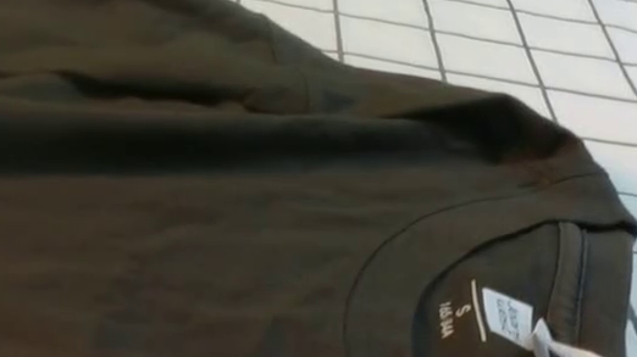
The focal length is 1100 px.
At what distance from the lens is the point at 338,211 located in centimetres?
38.2

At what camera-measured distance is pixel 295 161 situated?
403 millimetres

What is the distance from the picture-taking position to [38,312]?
32.0cm

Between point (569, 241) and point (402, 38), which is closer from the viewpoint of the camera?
point (569, 241)

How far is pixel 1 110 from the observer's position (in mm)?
380

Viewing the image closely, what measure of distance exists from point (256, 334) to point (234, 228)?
51 mm

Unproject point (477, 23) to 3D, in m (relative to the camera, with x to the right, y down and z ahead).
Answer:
(0.076, -0.074, 0.535)

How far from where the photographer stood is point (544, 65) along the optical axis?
511 mm

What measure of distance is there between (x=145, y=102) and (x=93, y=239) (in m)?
0.077

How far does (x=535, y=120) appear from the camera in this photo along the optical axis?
422 mm

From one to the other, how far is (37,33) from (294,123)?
10.9cm

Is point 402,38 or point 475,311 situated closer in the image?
point 475,311

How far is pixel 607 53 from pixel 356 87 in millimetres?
157

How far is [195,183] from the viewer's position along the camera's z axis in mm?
384

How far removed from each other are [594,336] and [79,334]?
160 millimetres

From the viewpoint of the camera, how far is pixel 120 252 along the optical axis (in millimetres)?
348

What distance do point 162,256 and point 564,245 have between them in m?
0.139

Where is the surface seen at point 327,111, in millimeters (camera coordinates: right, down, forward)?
(3, -25, 421)

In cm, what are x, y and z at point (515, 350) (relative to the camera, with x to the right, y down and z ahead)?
(6.0, 5.2, 33.6)

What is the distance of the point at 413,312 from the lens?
0.342m
